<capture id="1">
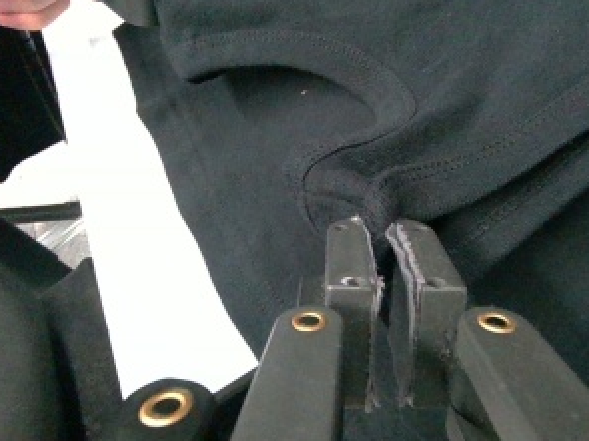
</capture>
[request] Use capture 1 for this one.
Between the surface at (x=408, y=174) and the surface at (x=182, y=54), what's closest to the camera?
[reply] the surface at (x=408, y=174)
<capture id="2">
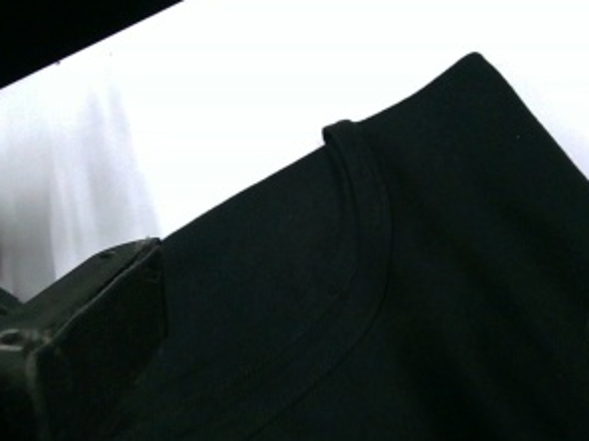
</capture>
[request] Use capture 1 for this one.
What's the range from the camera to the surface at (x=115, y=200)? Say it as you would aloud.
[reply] twenty-three centimetres
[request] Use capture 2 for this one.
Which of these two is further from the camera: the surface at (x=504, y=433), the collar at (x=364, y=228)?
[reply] the collar at (x=364, y=228)
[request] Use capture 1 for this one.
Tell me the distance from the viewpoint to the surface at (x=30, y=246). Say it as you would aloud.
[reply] forty-nine centimetres
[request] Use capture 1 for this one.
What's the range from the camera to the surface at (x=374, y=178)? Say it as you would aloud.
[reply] thirteen centimetres
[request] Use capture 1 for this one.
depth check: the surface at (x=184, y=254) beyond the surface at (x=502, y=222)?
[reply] yes
